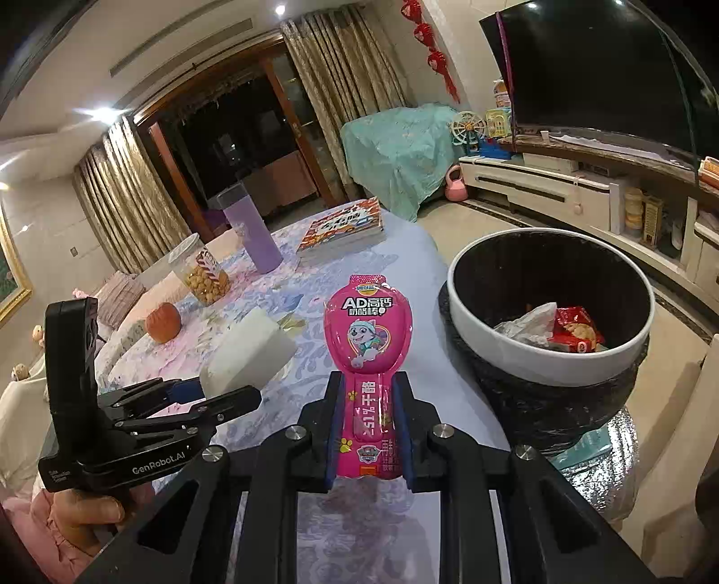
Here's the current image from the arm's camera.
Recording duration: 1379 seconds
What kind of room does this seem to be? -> It looks like a living room in a home, with a TV, a long media cabinet and curtains.
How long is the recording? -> The recording is 1379 seconds long.
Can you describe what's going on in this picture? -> A gripper is holding a bright pink cartoon-decorated package above a table with a pale floral cover, while a hand holds another black gripper with a white object in its jaws. A lined trash bin, a purple bottle, a jar of snacks and some books are also nearby. Behind them is a living room with a large TV, patterned curtains and red hanging decorations.
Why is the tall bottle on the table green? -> The tall bottle on the table is actually purple, not green.
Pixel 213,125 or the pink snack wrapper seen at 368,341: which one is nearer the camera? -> the pink snack wrapper seen at 368,341
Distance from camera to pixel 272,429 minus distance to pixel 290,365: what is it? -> -0.063 m
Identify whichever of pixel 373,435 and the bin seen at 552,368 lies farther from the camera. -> the bin seen at 552,368
